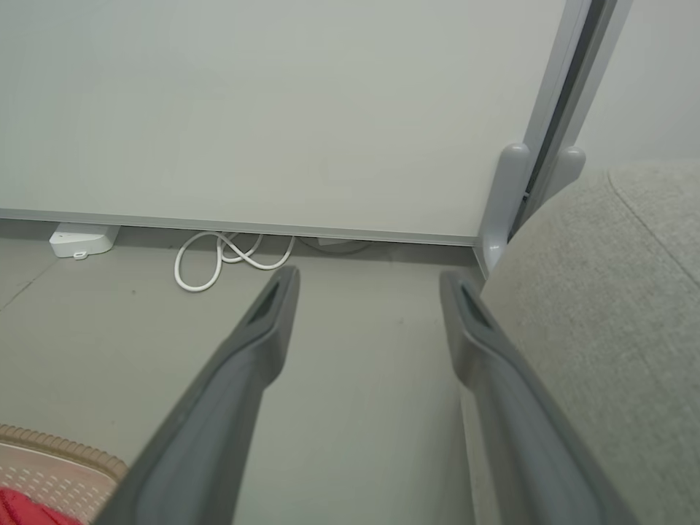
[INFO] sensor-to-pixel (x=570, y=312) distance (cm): 17
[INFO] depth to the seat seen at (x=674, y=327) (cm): 12
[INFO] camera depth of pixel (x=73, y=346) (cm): 50
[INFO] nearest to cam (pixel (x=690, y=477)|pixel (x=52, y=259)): pixel (x=690, y=477)
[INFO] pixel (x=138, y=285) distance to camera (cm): 59
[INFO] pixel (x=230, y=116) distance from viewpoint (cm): 49
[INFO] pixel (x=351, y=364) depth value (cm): 49
